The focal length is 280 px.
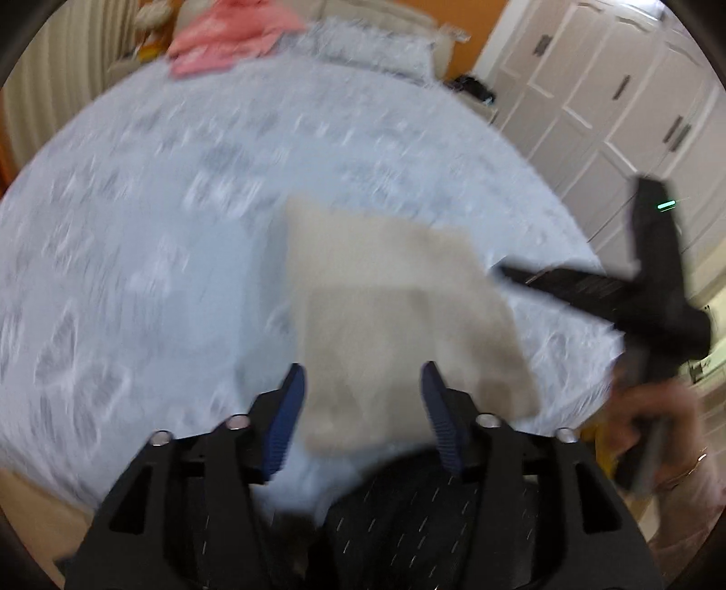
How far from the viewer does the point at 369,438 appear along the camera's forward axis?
215 millimetres

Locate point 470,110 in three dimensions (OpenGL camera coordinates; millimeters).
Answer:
(564, 957, -1136)

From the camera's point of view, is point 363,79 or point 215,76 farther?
point 363,79

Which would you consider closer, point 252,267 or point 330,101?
point 252,267

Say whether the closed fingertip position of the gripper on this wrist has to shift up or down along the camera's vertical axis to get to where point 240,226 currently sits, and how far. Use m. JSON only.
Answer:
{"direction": "up", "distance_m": 0.118}

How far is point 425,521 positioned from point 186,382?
222mm

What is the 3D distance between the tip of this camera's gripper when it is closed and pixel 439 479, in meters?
0.13

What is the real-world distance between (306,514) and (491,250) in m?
0.45

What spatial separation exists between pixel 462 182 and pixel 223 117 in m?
0.54

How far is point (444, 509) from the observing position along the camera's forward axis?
0.15 meters

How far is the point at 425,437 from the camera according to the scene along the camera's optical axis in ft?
0.75

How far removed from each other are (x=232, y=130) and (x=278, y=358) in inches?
17.83

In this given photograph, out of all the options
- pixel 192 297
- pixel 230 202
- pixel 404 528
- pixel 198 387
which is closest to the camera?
pixel 404 528

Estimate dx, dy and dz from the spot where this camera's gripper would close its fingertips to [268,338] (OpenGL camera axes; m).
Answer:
(-0.090, -0.007, -0.128)

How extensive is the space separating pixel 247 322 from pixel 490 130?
1.30m

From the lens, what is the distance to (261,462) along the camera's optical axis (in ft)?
0.20

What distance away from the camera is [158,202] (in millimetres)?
287

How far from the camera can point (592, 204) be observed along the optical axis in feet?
3.62

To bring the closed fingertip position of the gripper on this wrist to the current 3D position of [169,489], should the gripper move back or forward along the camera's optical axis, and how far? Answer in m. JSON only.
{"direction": "back", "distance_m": 0.088}

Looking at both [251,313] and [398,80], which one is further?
[398,80]

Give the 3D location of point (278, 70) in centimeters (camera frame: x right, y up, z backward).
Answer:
(-31.8, 86.2, -77.2)

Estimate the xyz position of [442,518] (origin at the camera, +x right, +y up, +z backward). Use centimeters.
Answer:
(5.8, -15.9, -14.5)

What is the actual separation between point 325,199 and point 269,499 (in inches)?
14.30

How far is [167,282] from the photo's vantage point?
0.770 feet

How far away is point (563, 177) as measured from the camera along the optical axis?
126.8 cm

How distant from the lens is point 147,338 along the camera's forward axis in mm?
202

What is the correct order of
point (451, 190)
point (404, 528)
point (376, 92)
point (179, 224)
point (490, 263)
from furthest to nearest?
1. point (376, 92)
2. point (451, 190)
3. point (490, 263)
4. point (179, 224)
5. point (404, 528)
